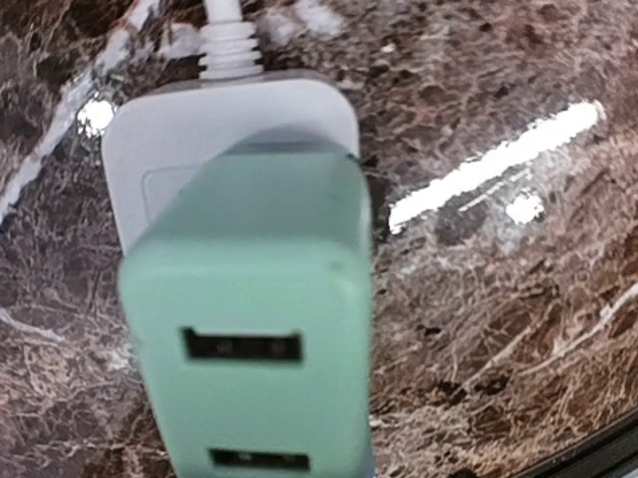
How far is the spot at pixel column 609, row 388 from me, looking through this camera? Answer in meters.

0.156 m.

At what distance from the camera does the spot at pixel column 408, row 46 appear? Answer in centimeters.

10.4 cm.

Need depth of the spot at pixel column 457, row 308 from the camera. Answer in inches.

5.3 in.

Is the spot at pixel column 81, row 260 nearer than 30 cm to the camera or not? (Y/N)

Y.

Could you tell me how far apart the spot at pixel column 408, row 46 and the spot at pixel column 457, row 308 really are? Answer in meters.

0.077 m.

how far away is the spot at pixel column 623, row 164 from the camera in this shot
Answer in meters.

0.118 m.

